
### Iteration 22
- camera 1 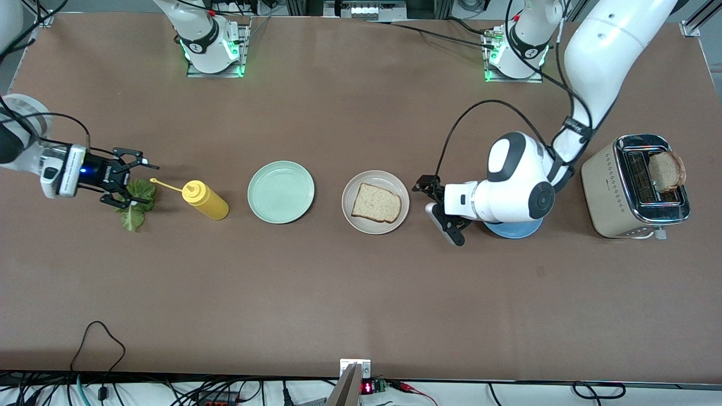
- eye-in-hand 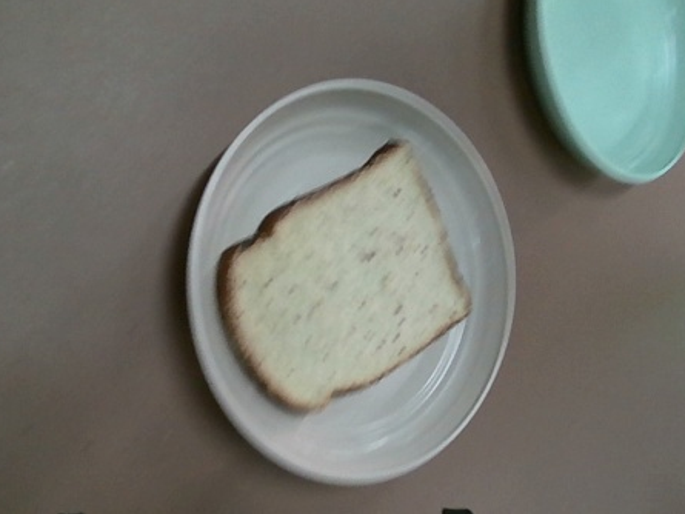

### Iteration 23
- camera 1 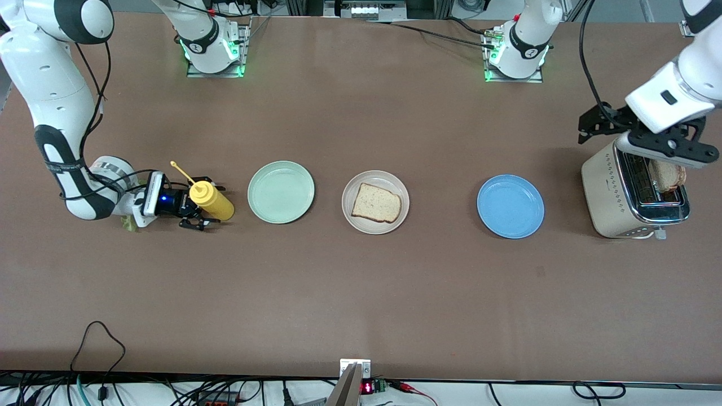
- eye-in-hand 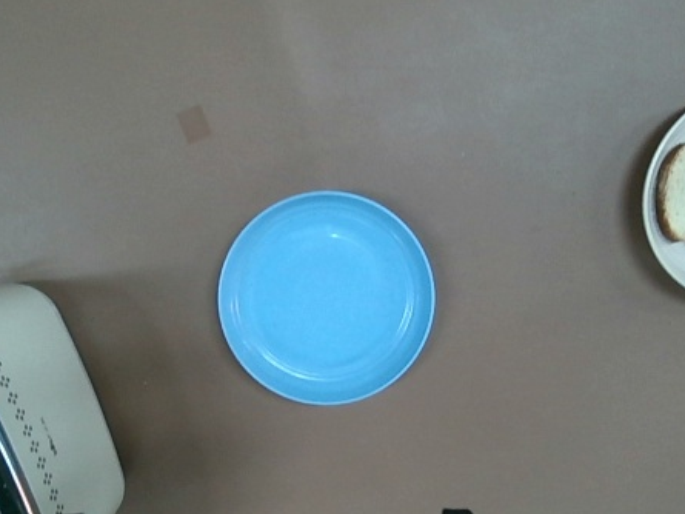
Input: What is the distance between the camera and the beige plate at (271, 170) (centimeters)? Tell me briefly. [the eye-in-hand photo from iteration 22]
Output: 29 centimeters or so.
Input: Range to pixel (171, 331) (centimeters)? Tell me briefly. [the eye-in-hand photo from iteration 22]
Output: About 27 centimeters from the camera.
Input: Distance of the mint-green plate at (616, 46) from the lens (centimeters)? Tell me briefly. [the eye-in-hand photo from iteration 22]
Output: Maybe 48 centimeters.
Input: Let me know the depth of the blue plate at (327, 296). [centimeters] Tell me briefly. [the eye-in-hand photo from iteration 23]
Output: Depth: 56 centimeters.
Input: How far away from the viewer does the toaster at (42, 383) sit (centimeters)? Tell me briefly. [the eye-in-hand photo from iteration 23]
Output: Maybe 45 centimeters.
